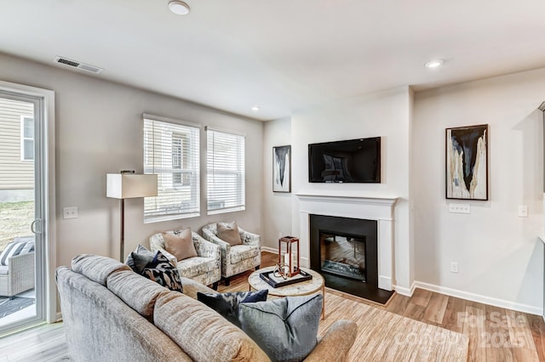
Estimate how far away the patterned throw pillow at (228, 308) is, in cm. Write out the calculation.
Opposite edges: (197, 299), (267, 296)
Physical size ≈ 37.5 cm
Size in the image = √((267 - 197)² + (299 - 296)²) = 70 px
Focal length ≈ 270 px
Distance from the camera = focal length × physical size / size in the image = 270 × 37.5 / 70 = 144.6 cm
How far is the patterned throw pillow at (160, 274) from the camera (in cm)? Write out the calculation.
Opposite edges: (146, 265), (182, 292)
Physical size ≈ 31.6 cm
Size in the image = √((182 - 146)² + (292 - 265)²) = 45 px
Distance from the camera = focal length × physical size / size in the image = 270 × 31.6 / 45 = 189.6 cm
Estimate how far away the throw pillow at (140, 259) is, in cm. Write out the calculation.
Opposite edges: (149, 250), (133, 270)
Physical size ≈ 19.5 cm
Size in the image = √((149 - 133)² + (270 - 250)²) = 26 px
Distance from the camera = focal length × physical size / size in the image = 270 × 19.5 / 26 = 202.5 cm
